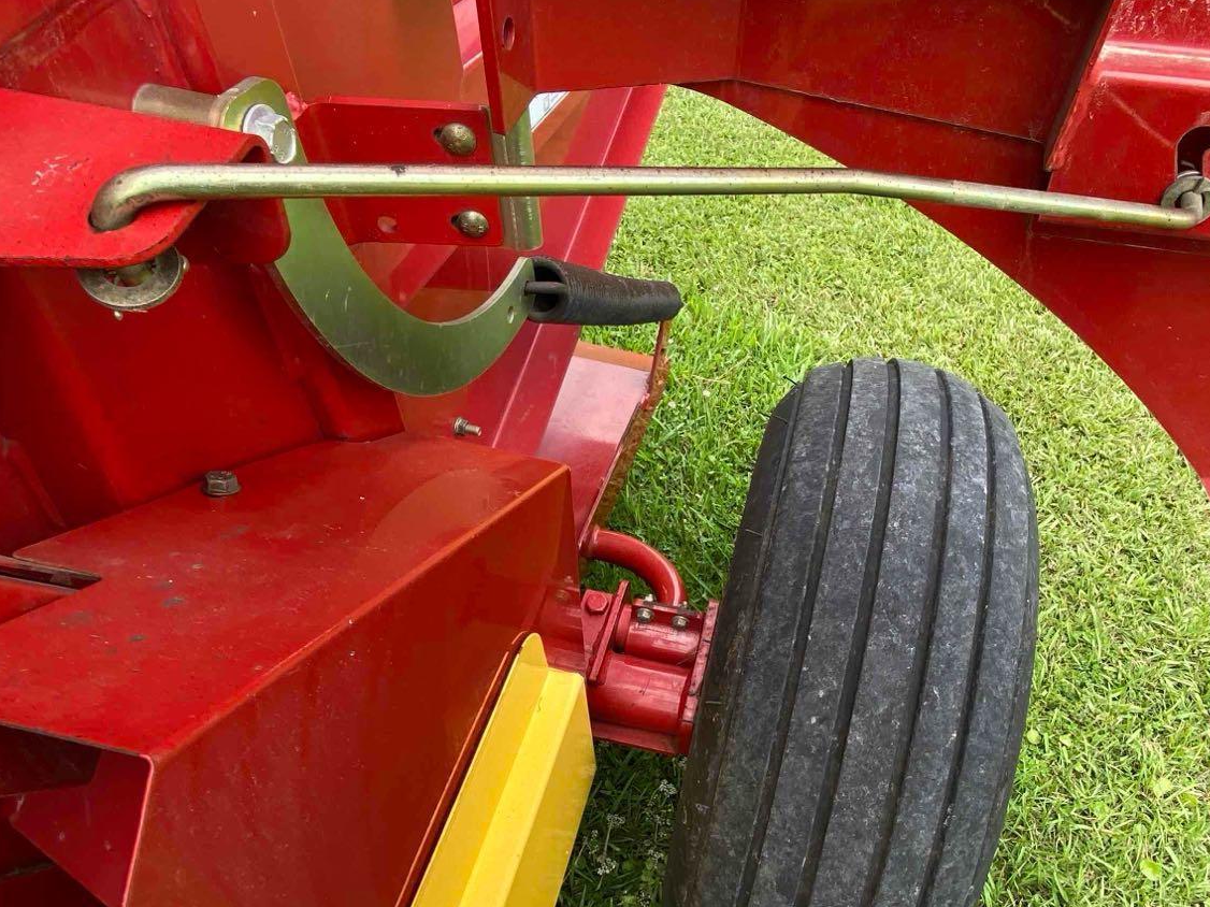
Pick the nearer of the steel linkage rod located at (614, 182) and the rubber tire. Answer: the steel linkage rod
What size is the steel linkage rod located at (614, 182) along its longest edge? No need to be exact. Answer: about 0.64 metres
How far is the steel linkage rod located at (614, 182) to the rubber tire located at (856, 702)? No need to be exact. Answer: about 0.54 metres
